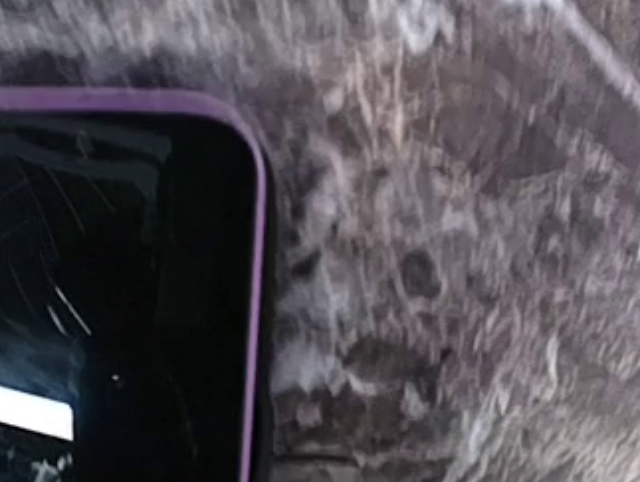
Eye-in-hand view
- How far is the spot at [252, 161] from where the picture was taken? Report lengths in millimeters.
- Somewhere near 106 mm.
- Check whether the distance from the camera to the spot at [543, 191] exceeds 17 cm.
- No
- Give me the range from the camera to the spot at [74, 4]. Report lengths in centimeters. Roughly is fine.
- Depth: 12 cm.
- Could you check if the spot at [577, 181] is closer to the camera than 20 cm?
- Yes
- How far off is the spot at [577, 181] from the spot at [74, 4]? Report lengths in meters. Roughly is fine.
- I get 0.10 m.
